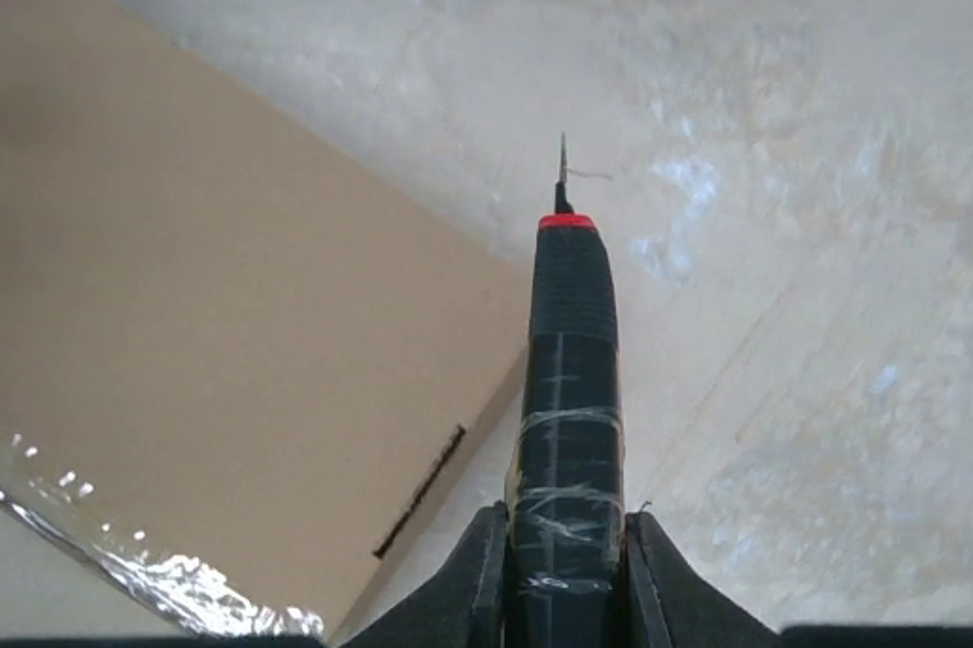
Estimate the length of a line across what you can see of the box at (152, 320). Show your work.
Real span ≈ 18.3 cm
Opposite edges: (20, 516), (289, 120)
Span in pixels = √((289 − 20)² + (516 − 120)²) = 479 px
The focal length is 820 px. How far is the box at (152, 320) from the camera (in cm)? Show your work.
Depth = focal length × real span / span in pixels = 820 × 18.3 / 479 = 31.3 cm
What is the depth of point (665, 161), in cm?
37.1
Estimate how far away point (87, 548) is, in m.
0.31
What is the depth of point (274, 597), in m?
0.31
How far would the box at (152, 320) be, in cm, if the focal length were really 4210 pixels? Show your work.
Depth = focal length × real span / span in pixels = 4210 × 18.3 / 479 = 160.8 cm
